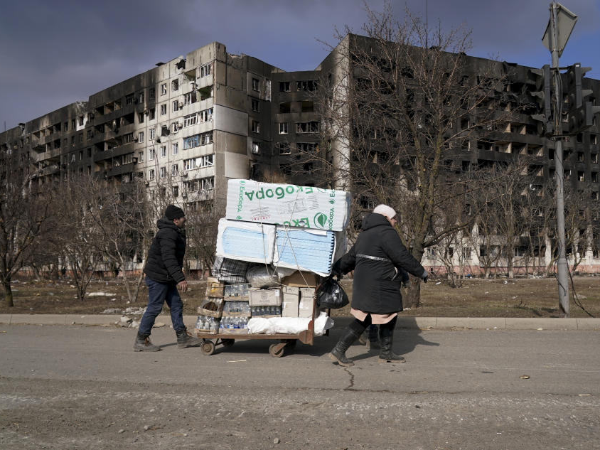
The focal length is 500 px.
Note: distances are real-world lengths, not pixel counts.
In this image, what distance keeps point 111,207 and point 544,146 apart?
167 ft

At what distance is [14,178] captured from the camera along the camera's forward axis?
1687 cm

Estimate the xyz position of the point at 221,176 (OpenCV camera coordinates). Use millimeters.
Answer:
(-8850, -5457, 57150)

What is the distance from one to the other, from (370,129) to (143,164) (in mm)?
57830

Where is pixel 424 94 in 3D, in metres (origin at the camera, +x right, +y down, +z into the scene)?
(3.34, -3.48, 13.39)

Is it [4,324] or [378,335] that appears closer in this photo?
[378,335]

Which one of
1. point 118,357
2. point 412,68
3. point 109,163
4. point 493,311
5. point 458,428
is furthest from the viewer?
point 109,163

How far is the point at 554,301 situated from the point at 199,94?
51.5 meters

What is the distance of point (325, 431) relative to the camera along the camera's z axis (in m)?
3.78

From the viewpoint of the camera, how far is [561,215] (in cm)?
1016

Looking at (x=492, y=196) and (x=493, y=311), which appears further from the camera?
(x=492, y=196)

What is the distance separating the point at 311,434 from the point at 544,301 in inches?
588

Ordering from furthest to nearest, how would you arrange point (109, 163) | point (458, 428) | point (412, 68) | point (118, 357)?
point (109, 163), point (412, 68), point (118, 357), point (458, 428)

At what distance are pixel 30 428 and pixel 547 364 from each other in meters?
5.49

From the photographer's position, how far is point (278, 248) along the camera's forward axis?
688 cm

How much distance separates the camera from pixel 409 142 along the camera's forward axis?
14.1 metres

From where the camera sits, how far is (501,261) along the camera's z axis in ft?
152

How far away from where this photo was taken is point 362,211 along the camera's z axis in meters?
14.9

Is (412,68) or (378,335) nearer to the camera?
(378,335)

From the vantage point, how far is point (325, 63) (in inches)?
2148

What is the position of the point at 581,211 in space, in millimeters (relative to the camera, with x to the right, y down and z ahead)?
(25732, -1234, 45287)

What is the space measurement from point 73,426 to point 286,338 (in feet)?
10.3

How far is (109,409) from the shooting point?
4487 millimetres
